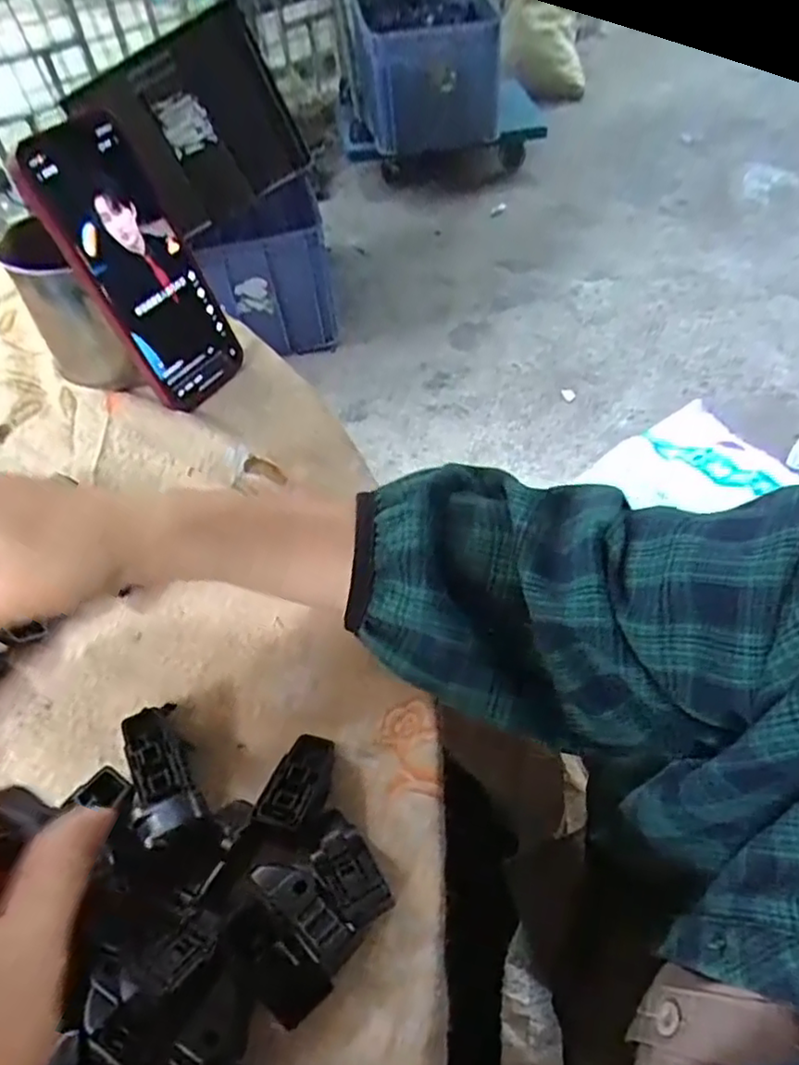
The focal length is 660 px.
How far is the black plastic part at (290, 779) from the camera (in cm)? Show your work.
Edge pixels: (327, 740), (277, 829)
True span across the line of sight ≈ 4.5 cm
Span in the image = √((327 - 277)² + (829 - 740)²) = 102 px
Distance = focal length · true span / span in the image = 660 · 4.5 / 102 = 29.1 cm
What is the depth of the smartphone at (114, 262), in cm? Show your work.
Edge pixels: (47, 128), (210, 398)
True span across the line of sight ≈ 20.1 cm
Span in the image = √((210 - 47)² + (398 - 128)²) = 315 px
Distance = focal length · true span / span in the image = 660 · 20.1 / 315 = 42.1 cm
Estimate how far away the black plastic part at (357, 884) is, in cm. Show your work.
Edge pixels: (325, 834), (372, 923)
True span across the line of sight ≈ 4.2 cm
Span in the image = √((372 - 325)² + (923 - 834)²) = 101 px
Distance = focal length · true span / span in the image = 660 · 4.2 / 101 = 27.4 cm
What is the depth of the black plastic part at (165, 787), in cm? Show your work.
Edge pixels: (128, 718), (170, 843)
True span across the line of sight ≈ 5.9 cm
Span in the image = √((170 - 128)² + (843 - 718)²) = 132 px
Distance = focal length · true span / span in the image = 660 · 5.9 / 132 = 29.5 cm
